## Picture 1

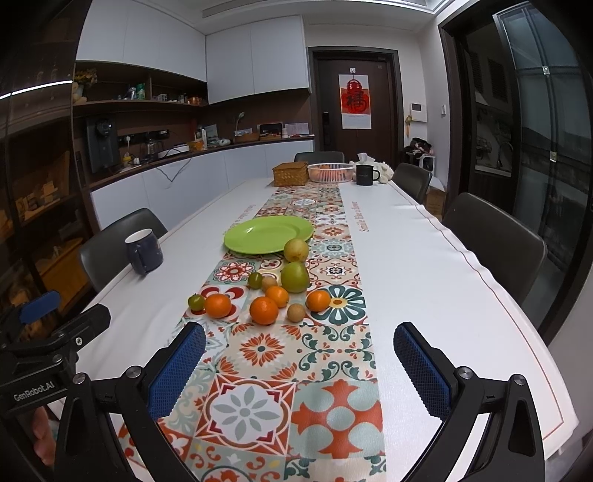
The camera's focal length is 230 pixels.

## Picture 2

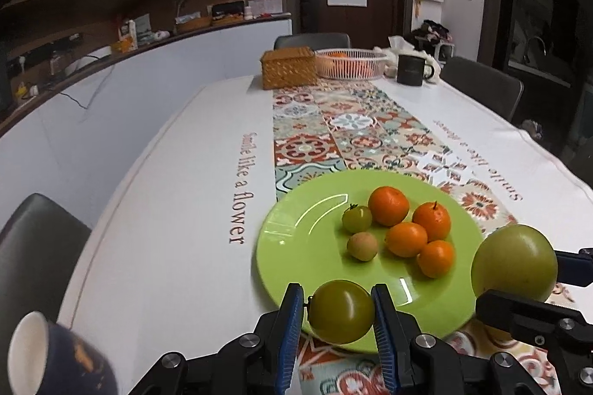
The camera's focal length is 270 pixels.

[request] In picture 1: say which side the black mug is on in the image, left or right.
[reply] left
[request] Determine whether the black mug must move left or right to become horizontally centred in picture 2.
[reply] left
